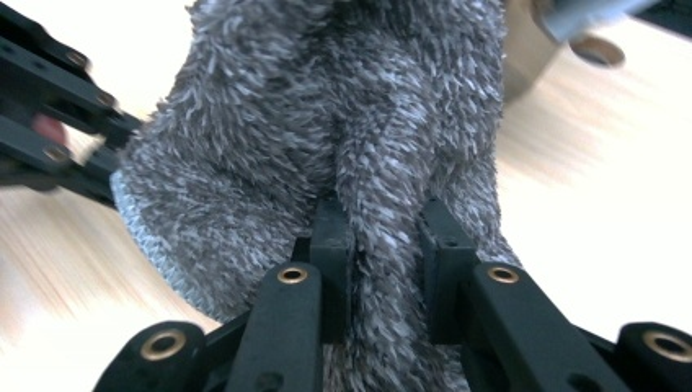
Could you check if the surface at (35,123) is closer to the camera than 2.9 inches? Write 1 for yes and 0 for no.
0
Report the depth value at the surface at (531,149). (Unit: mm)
Maybe 260 millimeters.
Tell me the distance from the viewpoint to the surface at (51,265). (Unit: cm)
It's roughly 19.7 centimeters from the lens.
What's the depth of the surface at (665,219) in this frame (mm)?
It's roughly 233 millimeters from the lens.
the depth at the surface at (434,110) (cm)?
9.0 centimeters, roughly.
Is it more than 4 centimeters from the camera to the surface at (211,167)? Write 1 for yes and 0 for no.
1
